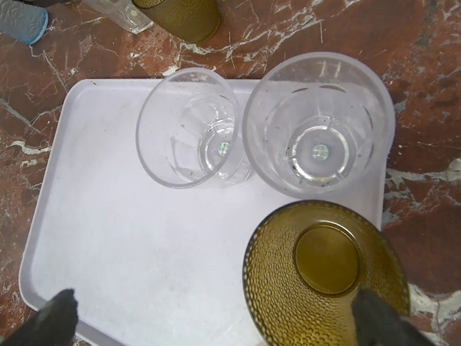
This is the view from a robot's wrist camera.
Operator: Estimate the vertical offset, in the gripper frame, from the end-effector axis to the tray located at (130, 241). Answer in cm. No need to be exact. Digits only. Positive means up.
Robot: -14
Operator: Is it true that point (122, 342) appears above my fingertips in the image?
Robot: no
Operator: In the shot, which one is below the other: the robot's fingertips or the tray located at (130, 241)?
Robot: the robot's fingertips
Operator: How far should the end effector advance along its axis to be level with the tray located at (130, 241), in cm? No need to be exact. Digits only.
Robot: 17
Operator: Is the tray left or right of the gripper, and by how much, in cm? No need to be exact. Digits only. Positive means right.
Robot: -9
